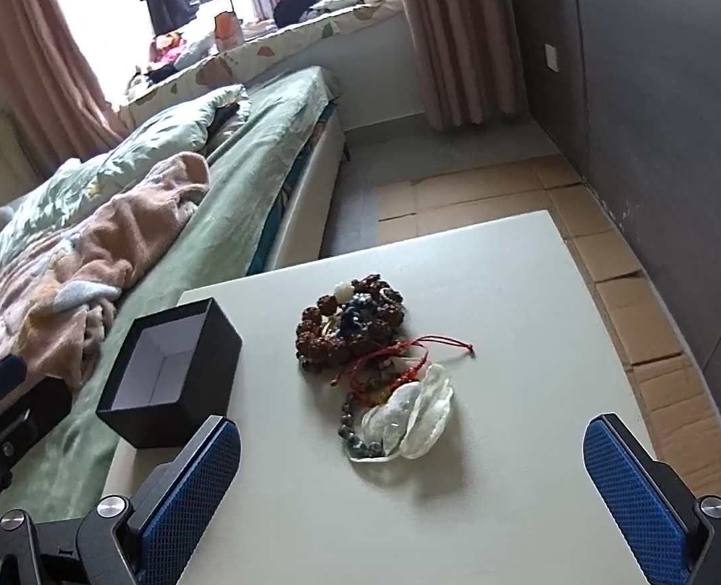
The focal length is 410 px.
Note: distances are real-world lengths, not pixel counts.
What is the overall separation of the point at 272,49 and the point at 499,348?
5.648 ft

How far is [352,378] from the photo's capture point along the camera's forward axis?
291 mm

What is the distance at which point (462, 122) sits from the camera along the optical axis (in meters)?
1.574

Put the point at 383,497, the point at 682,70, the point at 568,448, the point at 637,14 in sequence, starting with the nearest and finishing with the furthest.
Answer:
the point at 568,448, the point at 383,497, the point at 682,70, the point at 637,14

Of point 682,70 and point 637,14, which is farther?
point 637,14

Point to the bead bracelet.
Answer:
(351, 327)

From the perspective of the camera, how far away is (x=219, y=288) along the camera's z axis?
46.8 centimetres

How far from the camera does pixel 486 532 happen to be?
0.192m

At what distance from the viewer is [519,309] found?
0.301 metres

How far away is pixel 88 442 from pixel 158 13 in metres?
2.255

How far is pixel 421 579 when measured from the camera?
0.604 feet

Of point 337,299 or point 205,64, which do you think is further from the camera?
point 205,64

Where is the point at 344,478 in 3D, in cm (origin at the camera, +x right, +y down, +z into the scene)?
(-1.3, 12.0, 24.9)

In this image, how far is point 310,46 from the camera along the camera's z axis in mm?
1512

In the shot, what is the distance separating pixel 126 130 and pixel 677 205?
2.252 meters

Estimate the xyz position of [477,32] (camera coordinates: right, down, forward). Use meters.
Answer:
(0.422, -1.017, 1.323)

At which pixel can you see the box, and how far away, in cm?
(173,377), 37.3 cm

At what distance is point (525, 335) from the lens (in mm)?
282

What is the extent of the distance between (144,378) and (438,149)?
1471mm
